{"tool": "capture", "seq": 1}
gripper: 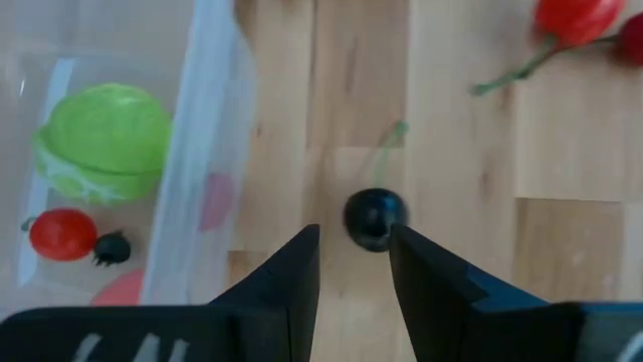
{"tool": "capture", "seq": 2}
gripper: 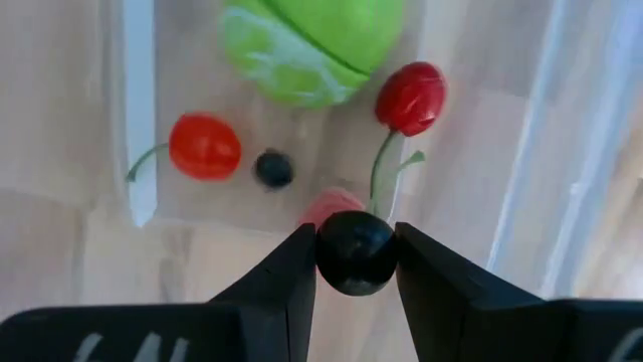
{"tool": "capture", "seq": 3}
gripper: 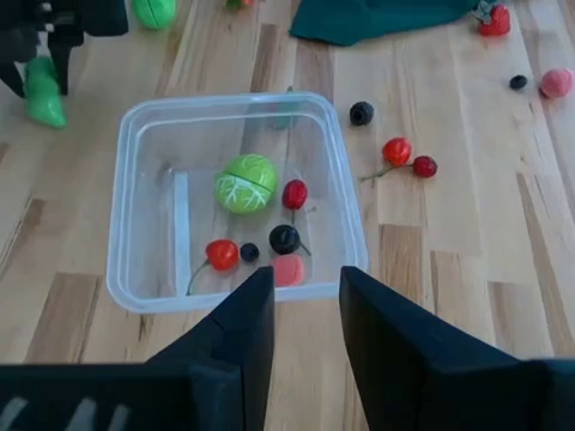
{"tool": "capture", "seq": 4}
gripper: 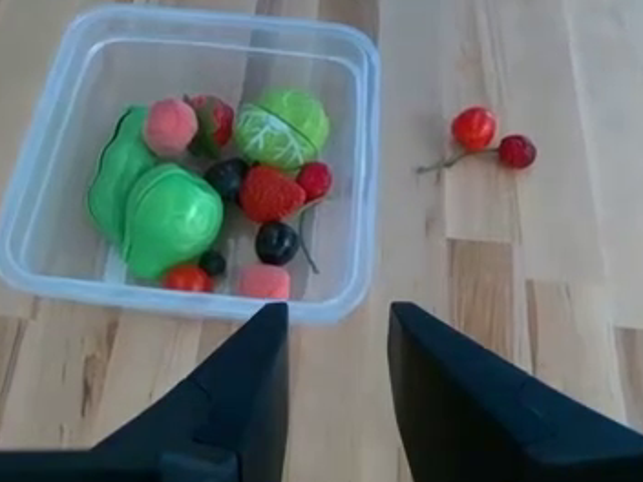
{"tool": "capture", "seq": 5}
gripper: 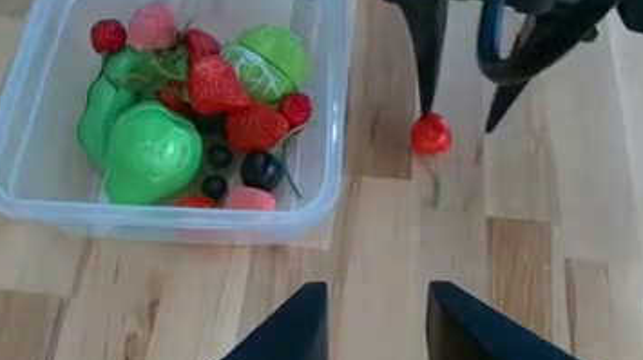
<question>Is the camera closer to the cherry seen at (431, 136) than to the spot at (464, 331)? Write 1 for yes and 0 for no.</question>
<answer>0</answer>
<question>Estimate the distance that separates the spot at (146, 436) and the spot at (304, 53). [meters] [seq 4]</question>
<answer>approximately 0.357 m</answer>
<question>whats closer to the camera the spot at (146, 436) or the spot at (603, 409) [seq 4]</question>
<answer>the spot at (146, 436)</answer>
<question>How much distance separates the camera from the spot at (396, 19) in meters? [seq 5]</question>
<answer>approximately 0.424 m</answer>
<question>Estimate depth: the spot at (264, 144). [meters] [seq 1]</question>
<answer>approximately 0.152 m</answer>
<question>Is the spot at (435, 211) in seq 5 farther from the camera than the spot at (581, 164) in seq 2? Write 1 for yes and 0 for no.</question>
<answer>1</answer>
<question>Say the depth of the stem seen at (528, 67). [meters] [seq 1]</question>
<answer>approximately 0.131 m</answer>
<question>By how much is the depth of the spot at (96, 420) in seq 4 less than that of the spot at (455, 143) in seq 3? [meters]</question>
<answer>0.097 m</answer>
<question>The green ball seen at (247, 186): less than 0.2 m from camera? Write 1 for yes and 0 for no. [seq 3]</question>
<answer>0</answer>
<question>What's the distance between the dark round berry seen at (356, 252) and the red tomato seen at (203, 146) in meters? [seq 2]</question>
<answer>approximately 0.072 m</answer>
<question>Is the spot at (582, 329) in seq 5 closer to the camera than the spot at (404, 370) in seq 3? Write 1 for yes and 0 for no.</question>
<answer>0</answer>
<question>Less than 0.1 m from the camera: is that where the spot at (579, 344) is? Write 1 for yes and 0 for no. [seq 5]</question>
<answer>0</answer>
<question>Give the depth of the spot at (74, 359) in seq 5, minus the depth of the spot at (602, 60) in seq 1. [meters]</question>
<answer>0.177 m</answer>
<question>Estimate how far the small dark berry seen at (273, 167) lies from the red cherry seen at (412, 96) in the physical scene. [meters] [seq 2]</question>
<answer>approximately 0.059 m</answer>
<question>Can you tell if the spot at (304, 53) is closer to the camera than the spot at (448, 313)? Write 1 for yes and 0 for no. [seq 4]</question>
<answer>0</answer>
